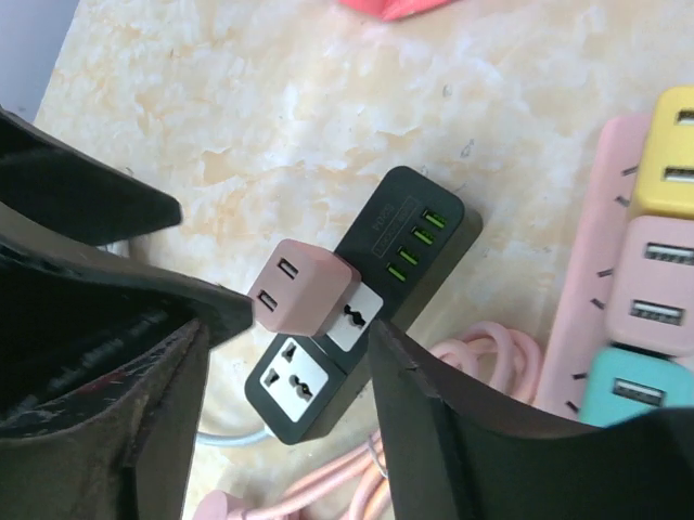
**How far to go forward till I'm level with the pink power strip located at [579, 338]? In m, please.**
0.015 metres

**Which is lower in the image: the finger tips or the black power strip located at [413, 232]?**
the finger tips

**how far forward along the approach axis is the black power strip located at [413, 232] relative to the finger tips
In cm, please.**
7.9 centimetres

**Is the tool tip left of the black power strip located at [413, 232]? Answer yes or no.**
yes

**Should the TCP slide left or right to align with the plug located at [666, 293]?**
right

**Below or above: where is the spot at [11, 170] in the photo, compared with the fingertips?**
above

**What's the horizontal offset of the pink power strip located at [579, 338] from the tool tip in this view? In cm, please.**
right by 11.3 centimetres

